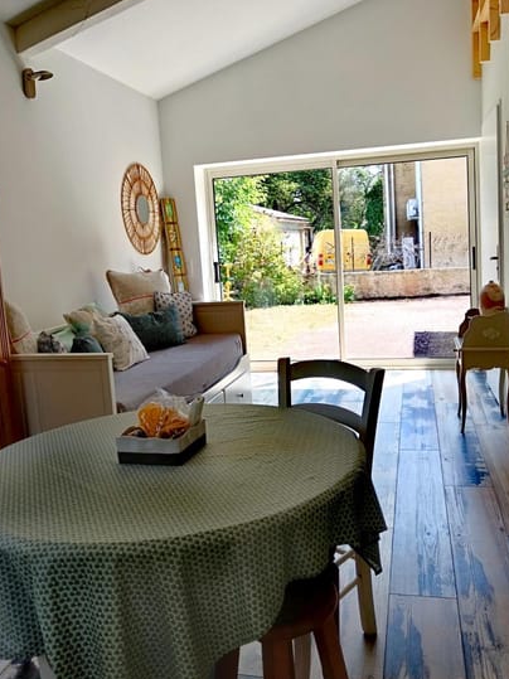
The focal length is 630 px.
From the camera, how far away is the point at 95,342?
3.35m

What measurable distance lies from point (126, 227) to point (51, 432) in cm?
329

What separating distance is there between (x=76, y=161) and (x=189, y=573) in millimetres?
3584

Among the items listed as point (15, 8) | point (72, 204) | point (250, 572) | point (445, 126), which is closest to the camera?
point (250, 572)

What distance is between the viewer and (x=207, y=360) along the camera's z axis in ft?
12.8

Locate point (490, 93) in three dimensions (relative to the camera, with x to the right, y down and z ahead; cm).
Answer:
(163, -170, 432)

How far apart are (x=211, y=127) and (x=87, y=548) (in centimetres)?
487

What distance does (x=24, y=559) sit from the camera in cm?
110

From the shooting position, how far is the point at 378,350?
5.70 meters

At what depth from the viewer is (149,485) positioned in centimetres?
132

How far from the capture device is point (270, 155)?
5338 mm

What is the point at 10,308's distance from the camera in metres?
3.11

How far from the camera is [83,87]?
4.25 meters

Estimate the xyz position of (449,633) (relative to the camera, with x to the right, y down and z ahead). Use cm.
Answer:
(59, 90, 195)

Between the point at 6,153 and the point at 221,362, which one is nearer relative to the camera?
the point at 6,153

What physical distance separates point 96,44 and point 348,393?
3049mm

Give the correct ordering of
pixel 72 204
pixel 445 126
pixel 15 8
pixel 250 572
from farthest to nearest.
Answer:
pixel 445 126 > pixel 72 204 > pixel 15 8 > pixel 250 572

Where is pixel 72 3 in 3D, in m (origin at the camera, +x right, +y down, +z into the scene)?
(-0.98, -1.81, 3.35)

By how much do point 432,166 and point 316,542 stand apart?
4.68 m

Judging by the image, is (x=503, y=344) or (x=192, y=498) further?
(x=503, y=344)

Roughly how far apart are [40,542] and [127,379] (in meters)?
2.28

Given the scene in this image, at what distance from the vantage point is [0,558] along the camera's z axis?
114 cm
